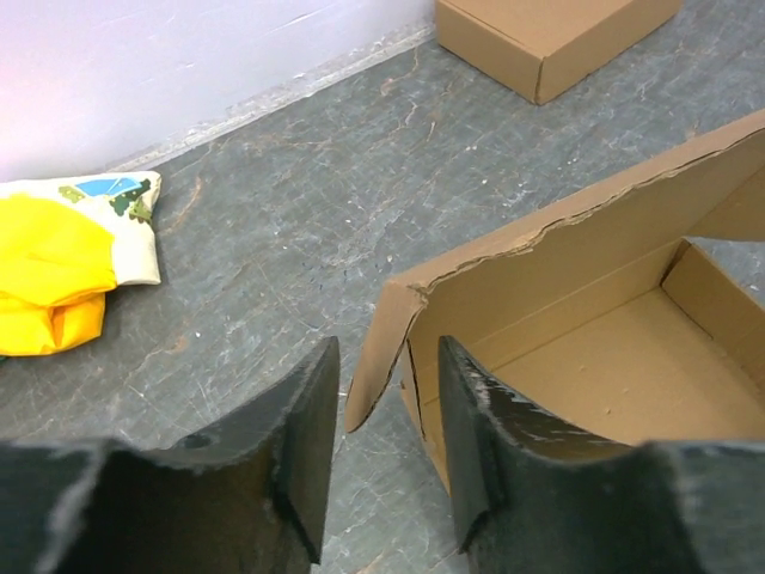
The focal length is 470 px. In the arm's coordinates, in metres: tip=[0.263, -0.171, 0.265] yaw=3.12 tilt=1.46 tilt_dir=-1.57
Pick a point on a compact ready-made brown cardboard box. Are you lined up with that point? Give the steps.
Compact ready-made brown cardboard box: at (588, 304)
Where the gripper would land if lowered vertically: (430, 487)
Gap right in the picture ≈ 0.132 m
Gap up in the picture ≈ 0.121 m
Picture right, in the arm's axes = (cos(yaw), sin(yaw)) = (cos(3.12), sin(3.12)) = (-1.000, 0.022)
Picture up, in the arm's axes = (-sin(yaw), cos(yaw)) = (-0.022, -1.000)
Move = gap right × picture right + gap up × picture up = 0.132 × (-1.000, 0.022) + 0.121 × (-0.022, -1.000) = (-0.135, -0.118) m
Target = tip + move = (0.263, -0.171) + (-0.135, -0.118) = (0.128, -0.289) m
Length of the move = √((-0.135)² + (-0.118)²) = 0.179 m
Lined up (within 0.02 m)? 0.179 ≥ 0.02, so no
